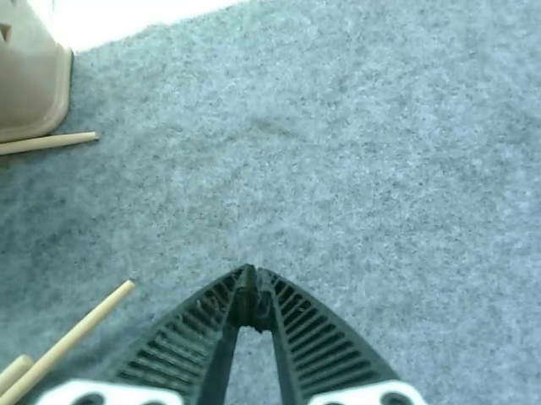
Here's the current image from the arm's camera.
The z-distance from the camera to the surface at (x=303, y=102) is 20.3 centimetres.
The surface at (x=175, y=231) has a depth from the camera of 17.6 centimetres.
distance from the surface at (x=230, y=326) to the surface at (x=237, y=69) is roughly 15.5 centimetres
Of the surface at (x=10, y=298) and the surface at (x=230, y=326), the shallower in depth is the surface at (x=230, y=326).
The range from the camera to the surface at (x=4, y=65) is 16.9 centimetres.
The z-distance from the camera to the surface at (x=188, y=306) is 10.3 centimetres.
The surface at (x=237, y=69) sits 21.4 centimetres from the camera.
